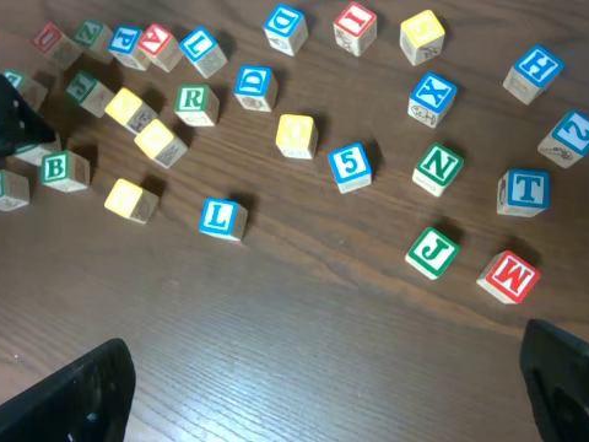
[request] distance from camera to the spot at pixel (351, 44)?
[reply] 37.9 cm.
[request] How far away does the spot at pixel (336, 109) sit from the point where this was shot?
[reply] 38.3 cm.
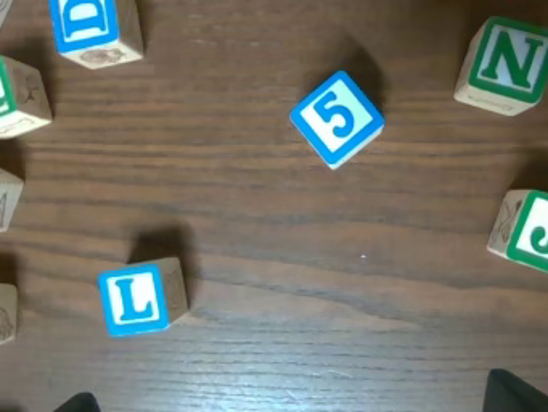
[request] distance from camera to the spot at pixel (82, 161)?
[reply] 27.2 cm.
[request] How far away does the spot at pixel (129, 58) sit from the point where this was shot?
[reply] 26.1 cm.
